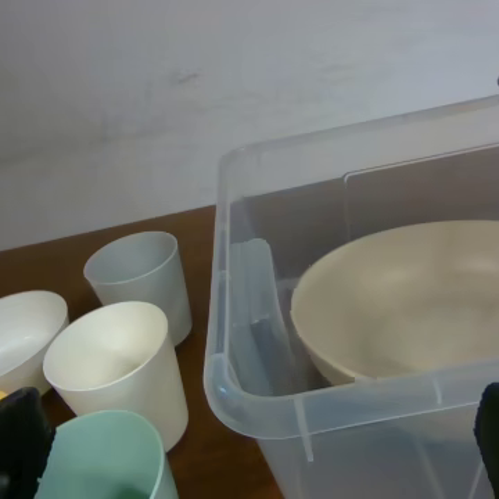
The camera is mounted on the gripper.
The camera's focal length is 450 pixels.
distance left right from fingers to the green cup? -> 0.083 meters left to line up with the green cup.
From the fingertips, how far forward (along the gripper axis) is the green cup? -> Still 0.089 meters.
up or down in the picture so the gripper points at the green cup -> Down, in its own frame.
